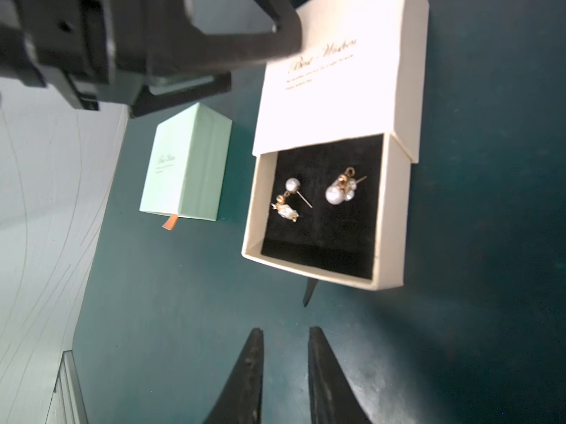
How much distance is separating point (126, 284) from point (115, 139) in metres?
0.347

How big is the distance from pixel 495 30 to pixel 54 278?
2.320ft

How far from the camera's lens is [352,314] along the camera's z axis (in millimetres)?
124

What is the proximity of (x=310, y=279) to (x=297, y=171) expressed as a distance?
0.061 m

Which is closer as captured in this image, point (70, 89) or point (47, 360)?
point (70, 89)

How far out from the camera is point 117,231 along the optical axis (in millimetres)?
414

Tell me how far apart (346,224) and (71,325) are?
667 mm

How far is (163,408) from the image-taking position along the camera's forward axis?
218 millimetres

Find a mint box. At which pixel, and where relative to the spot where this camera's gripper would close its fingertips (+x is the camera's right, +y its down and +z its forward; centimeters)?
(188,165), offset (-8.2, -8.7, 10.2)

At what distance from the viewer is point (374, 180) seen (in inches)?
4.50

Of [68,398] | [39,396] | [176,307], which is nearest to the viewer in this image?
[176,307]

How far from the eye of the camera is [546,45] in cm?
9.5

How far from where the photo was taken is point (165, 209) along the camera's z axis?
203 millimetres

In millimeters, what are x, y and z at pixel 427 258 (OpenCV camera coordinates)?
(64, 19, 108)

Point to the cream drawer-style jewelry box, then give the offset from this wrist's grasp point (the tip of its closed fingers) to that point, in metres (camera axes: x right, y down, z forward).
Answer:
(342, 92), offset (0.024, -0.099, 0.009)

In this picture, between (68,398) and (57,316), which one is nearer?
(68,398)

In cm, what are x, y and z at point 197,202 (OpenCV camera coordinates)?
(-7.4, -0.7, 20.4)

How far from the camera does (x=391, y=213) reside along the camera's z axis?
0.316 feet

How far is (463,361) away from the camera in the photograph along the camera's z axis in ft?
0.309
